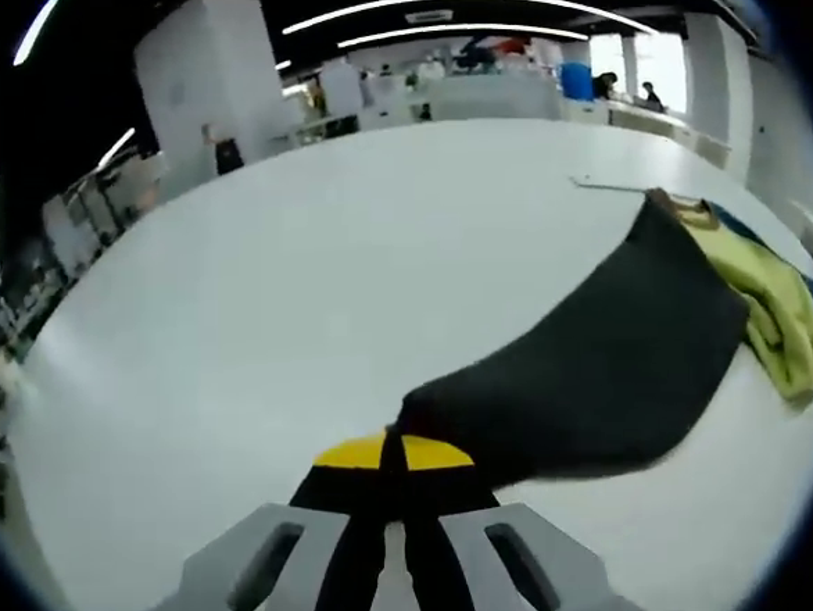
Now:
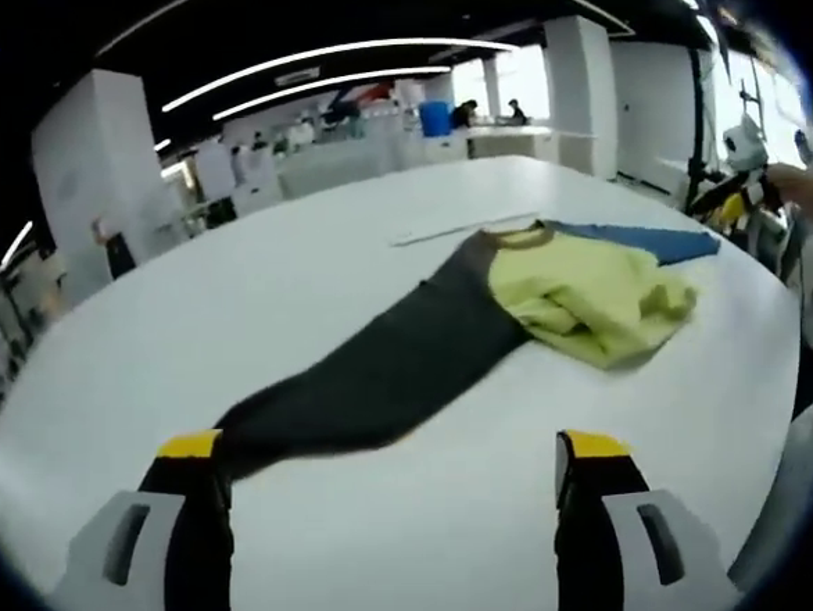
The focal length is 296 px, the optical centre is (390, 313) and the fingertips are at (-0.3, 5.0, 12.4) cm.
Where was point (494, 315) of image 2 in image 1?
[724, 295]
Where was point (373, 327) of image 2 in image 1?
[597, 280]
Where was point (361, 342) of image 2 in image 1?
[589, 298]
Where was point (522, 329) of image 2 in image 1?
[746, 325]
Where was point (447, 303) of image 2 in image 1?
[670, 265]
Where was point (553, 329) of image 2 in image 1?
[765, 338]
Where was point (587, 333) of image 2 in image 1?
[781, 355]
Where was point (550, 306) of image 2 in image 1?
[760, 308]
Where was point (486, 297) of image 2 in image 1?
[710, 271]
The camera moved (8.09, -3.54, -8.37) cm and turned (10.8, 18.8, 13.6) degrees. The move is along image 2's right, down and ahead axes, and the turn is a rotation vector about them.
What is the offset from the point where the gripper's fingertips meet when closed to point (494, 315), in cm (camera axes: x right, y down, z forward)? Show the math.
Match in image 1: (724, 295)
Lens distortion: too large to triangulate
Depth by eye ≈ 27.4 cm
Right of the camera ≈ 10.0 cm
Down from the camera ≈ 0.3 cm
Offset = (right, down, depth) - fingertips = (10.0, 0.3, 27.4) - (-0.3, 5.0, 12.4) = (10.3, -4.7, 15.0) cm
Between the fingers? no
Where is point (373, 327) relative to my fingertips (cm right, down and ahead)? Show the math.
Match in image 1: (597, 280)
Lens distortion: too large to triangulate
Depth by eye ≈ 30.0 cm
Right of the camera = (x - centre x) * depth / focal length = (373 - 390) * 30.0 / 296 = -1.7 cm
Down from the camera = (y - centre y) * depth / focal length = (327 - 313) * 30.0 / 296 = 1.4 cm
Offset = (right, down, depth) - fingertips = (-1.7, 1.4, 30.0) - (-0.3, 5.0, 12.4) = (-1.4, -3.6, 17.6) cm
Between the fingers? no
